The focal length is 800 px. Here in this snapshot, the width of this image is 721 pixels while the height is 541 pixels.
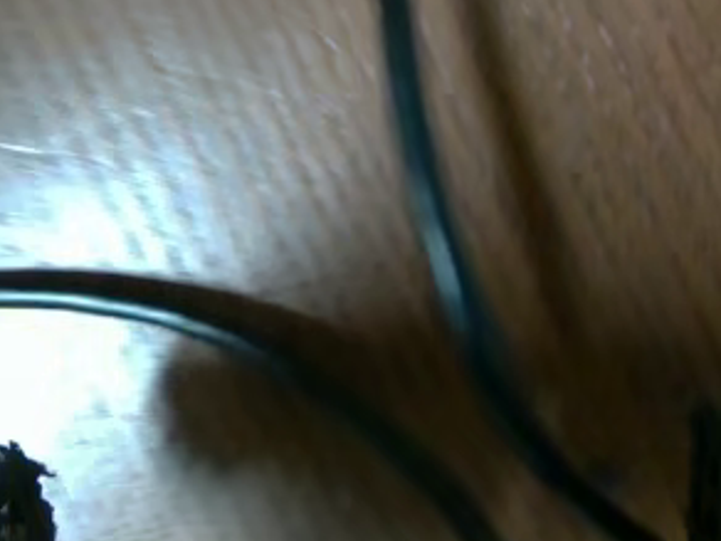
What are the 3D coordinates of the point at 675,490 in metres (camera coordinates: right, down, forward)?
(0.043, 0.030, 0.113)

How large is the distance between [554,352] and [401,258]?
24 mm

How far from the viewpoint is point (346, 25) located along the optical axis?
0.104m

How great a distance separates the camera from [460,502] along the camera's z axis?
11.6 centimetres

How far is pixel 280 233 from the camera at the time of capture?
0.363ft

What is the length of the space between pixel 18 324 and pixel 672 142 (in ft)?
0.311

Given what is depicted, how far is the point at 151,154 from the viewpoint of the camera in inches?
4.33

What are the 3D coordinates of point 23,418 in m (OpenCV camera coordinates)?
(-0.050, 0.022, 0.120)

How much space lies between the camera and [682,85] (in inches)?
4.03

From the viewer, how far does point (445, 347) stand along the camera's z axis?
0.367 feet

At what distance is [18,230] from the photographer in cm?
11.4

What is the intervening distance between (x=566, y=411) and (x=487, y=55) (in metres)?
0.049

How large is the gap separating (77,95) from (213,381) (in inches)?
1.76

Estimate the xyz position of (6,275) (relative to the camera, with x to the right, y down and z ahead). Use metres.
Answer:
(-0.051, 0.001, 0.115)

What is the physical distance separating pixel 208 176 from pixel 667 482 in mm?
76

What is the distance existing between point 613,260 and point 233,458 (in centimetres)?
6.0

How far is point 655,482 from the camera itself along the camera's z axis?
0.371ft

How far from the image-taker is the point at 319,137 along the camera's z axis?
4.23 inches
